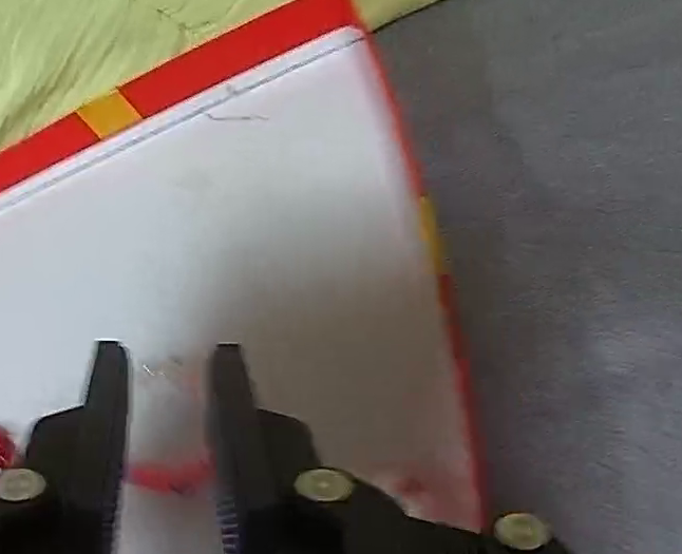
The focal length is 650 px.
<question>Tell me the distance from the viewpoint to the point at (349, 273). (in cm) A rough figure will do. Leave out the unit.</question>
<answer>21</answer>
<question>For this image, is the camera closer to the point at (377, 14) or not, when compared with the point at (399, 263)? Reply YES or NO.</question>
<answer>NO</answer>
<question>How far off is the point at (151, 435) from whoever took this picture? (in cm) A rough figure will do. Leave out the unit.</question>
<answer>21</answer>
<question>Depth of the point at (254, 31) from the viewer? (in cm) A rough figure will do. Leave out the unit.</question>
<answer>25</answer>
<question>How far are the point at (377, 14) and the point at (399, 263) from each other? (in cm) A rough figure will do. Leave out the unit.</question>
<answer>12</answer>
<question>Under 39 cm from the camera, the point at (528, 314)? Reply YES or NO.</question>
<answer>YES</answer>
